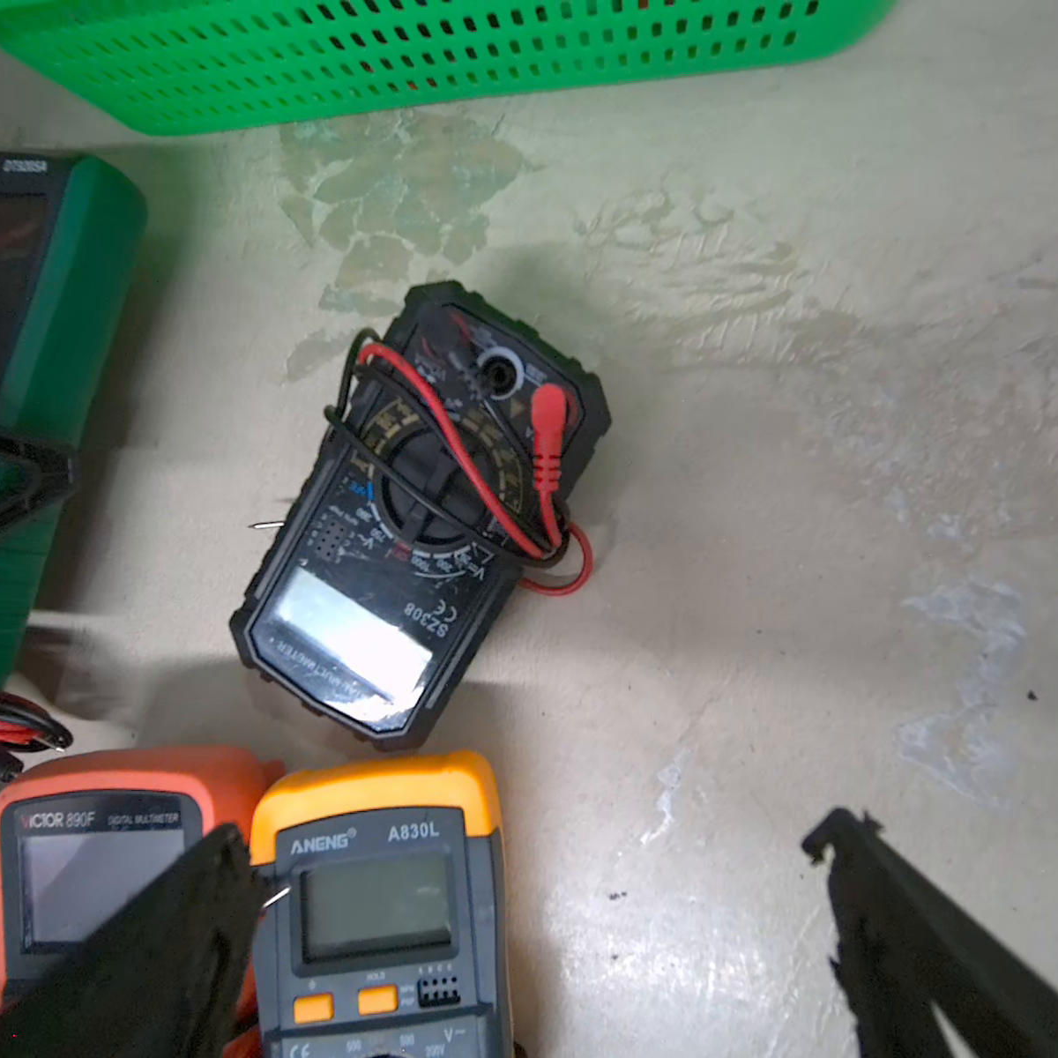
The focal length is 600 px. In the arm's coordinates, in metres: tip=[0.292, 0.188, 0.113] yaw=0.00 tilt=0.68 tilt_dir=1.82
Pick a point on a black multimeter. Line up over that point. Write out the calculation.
Black multimeter: pixel (380, 589)
Where the gripper would land: (601, 755)
Error right in the picture ~ -0.058 m
Error up in the picture ~ 0.046 m
Picture right, in the arm's axes = (cos(yaw), sin(yaw)) = (cos(0.00), sin(0.00)) = (1.000, 0.000)
Picture up, in the arm's axes = (-sin(yaw), cos(yaw)) = (0.000, 1.000)
Move = error right * picture right + error up * picture up = -0.058 * (1.000, 0.000) + 0.046 * (0.000, 1.000) = (-0.058, 0.046) m
Target = tip + move = (0.292, 0.188) + (-0.058, 0.046) = (0.234, 0.234) m
Length of the move = sqrt((-0.058)**2 + 0.046**2) = 0.074 m
Lined up to begin with (within 0.02 m)? 0.074 >= 0.02, so no
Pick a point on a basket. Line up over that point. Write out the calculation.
Basket: pixel (180, 68)
Where the gripper would land: (601, 755)
Error right in the picture ~ -0.137 m
Error up in the picture ~ 0.214 m
Picture right, in the arm's axes = (cos(yaw), sin(yaw)) = (cos(0.00), sin(0.00)) = (1.000, 0.000)
Picture up, in the arm's axes = (-sin(yaw), cos(yaw)) = (0.000, 1.000)
Move = error right * picture right + error up * picture up = -0.137 * (1.000, 0.000) + 0.214 * (0.000, 1.000) = (-0.137, 0.214) m
Target = tip + move = (0.292, 0.188) + (-0.137, 0.214) = (0.155, 0.402) m
Length of the move = sqrt((-0.137)**2 + 0.214**2) = 0.254 m
Lined up to begin with (within 0.02 m)? 0.254 >= 0.02, so no
